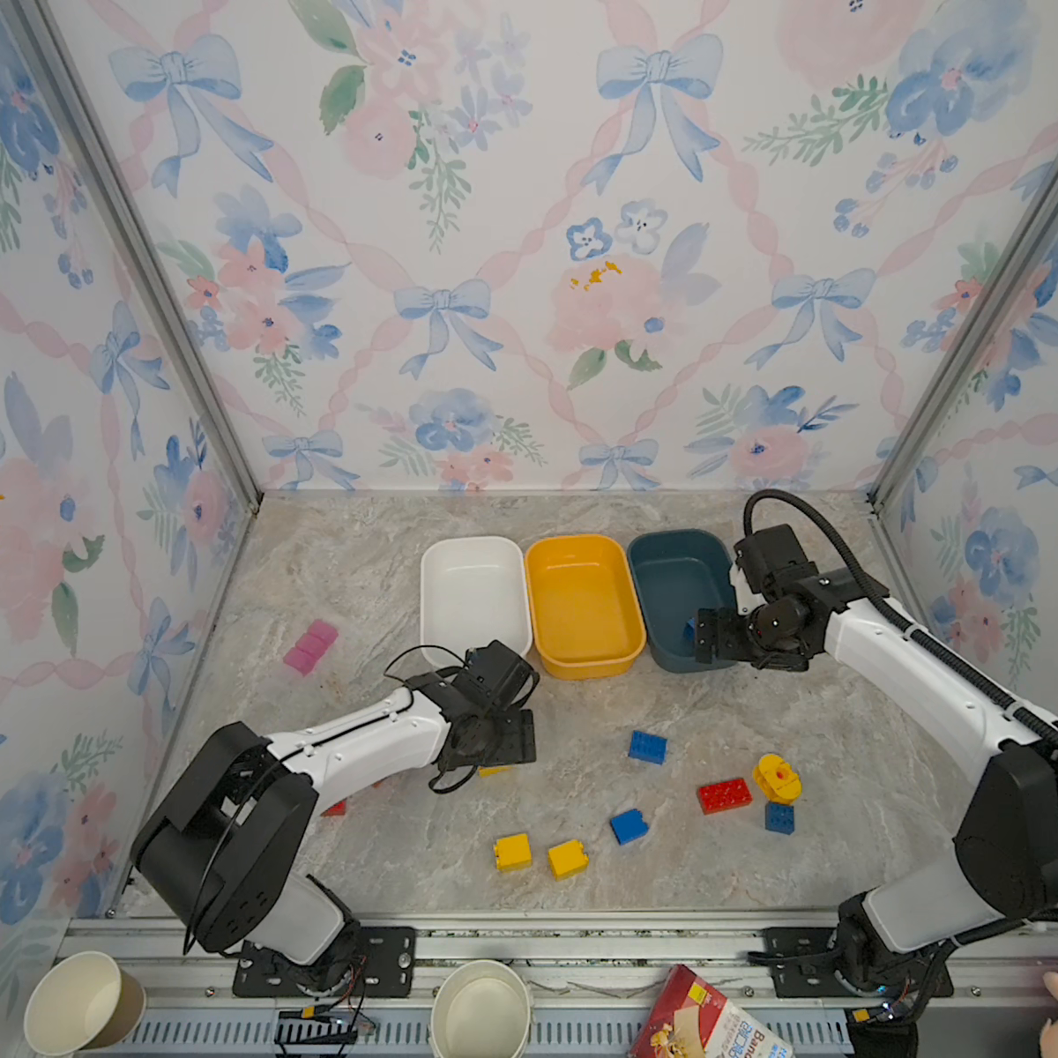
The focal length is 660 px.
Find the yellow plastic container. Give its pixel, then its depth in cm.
(589, 625), 103.8 cm
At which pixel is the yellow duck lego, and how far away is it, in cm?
(773, 775), 87.2 cm
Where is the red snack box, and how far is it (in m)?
(690, 1017), 0.692 m
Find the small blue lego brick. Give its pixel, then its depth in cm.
(780, 817), 84.6 cm
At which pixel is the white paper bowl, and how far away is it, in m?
(481, 1008), 0.727 m
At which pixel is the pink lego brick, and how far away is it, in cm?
(320, 637), 102.1 cm
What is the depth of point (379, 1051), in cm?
70.7
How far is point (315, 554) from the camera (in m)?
1.149
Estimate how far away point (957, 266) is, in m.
0.936
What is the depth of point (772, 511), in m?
1.212
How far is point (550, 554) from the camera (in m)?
1.084
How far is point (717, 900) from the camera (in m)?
0.803
